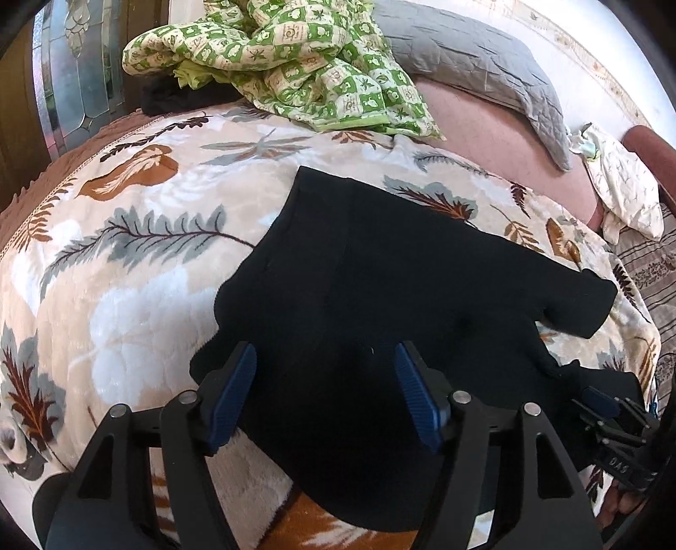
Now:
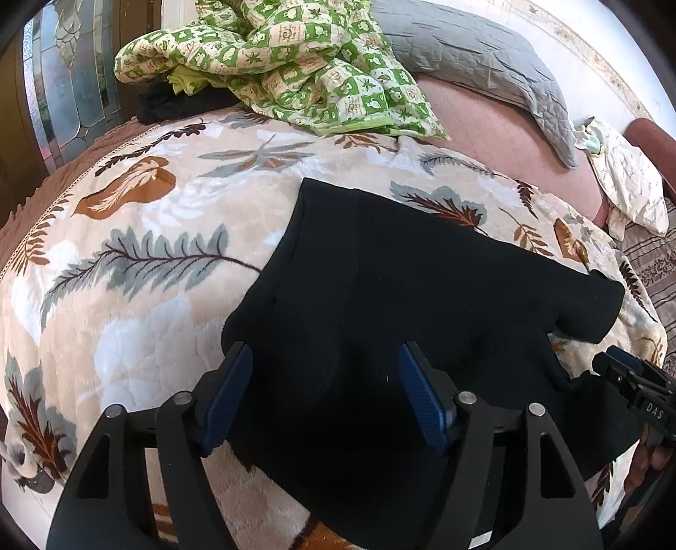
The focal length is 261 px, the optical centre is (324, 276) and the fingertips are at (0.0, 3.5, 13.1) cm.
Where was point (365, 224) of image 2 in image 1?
[356, 211]
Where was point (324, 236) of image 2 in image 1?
[316, 218]
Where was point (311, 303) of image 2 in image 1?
[300, 275]
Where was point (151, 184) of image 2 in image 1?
[154, 169]
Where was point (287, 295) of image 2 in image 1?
[279, 267]
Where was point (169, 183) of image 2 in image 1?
[172, 169]
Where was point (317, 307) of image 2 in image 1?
[306, 279]
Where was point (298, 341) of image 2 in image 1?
[287, 309]
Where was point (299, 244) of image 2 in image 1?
[292, 225]
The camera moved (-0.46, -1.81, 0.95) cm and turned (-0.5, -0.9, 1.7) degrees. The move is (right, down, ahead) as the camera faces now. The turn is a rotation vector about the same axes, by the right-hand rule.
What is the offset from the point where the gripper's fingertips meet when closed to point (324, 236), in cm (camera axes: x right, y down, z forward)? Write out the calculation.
In image 1: (316, 218)
Lens distortion: small
With the camera's turn undone = (316, 218) rotated by (0.5, 0.9, -1.7) degrees = (318, 216)
Parallax in y = 216 − 236 = -20 px
Pixels from centre = 216 − 276 = -60 px
Depth = (focal length × move down − pixels from centre × move ahead) ÷ parallax = (261 × (-1.81) − (-60) × 0.95) ÷ (-20) = (-472.41 − (-57)) ÷ (-20) = -415.41 ÷ (-20) = 20.8 cm
Right of the camera = (x − centre x) × depth ÷ focal length = (324 − 324) × 20.8 ÷ 261 = 0.0 cm
Down from the camera = (y − centre y) × depth ÷ focal length = (236 − 276) × 20.8 ÷ 261 = -3.2 cm
From the fingertips = (right, down, depth) − fingertips = (0.0, -3.2, 20.8) − (0.0, 3.5, 13.1) = (0.0, -6.7, 7.7) cm
Between the fingers? no
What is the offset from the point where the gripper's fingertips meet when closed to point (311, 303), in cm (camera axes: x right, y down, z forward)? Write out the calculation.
In image 1: (300, 275)
Lens distortion: small
With the camera's turn undone = (300, 275) rotated by (0.5, 0.9, -1.7) degrees = (304, 273)
Parallax in y = 273 − 303 = -30 px
Pixels from centre = 273 − 276 = -3 px
Depth = (focal length × move down − pixels from centre × move ahead) ÷ parallax = (261 × (-1.81) − (-3) × 0.95) ÷ (-30) = (-472.41 − (-2.85)) ÷ (-30) = -469.56 ÷ (-30) = 15.7 cm
Right of the camera = (x − centre x) × depth ÷ focal length = (311 − 324) × 15.7 ÷ 261 = -0.8 cm
Down from the camera = (y − centre y) × depth ÷ focal length = (303 − 276) × 15.7 ÷ 261 = 1.6 cm
From the fingertips = (right, down, depth) − fingertips = (-0.8, 1.6, 15.7) − (0.0, 3.5, 13.1) = (-0.8, -1.9, 2.6) cm
Between the fingers? no
